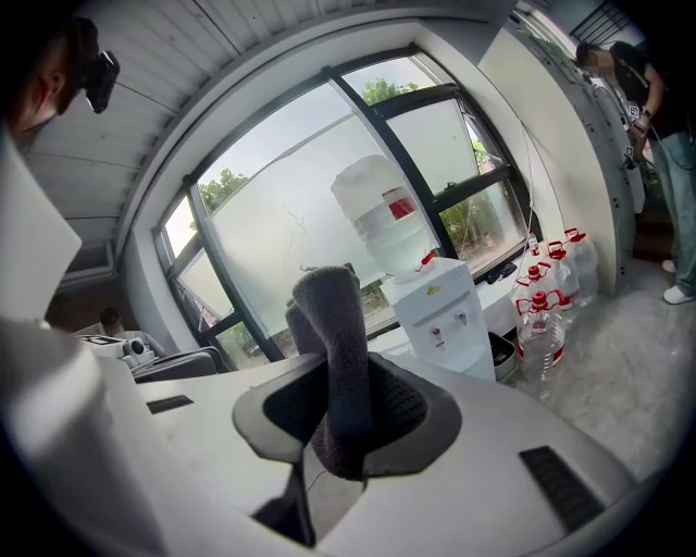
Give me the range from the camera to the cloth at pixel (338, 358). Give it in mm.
90 millimetres.

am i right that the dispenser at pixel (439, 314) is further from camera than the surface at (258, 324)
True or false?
False.

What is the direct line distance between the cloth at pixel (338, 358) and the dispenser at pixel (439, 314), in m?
0.578 metres.

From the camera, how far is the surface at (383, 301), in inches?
52.5 inches.

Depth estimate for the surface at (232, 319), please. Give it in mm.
1377 millimetres.

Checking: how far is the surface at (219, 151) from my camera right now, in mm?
1132 millimetres.

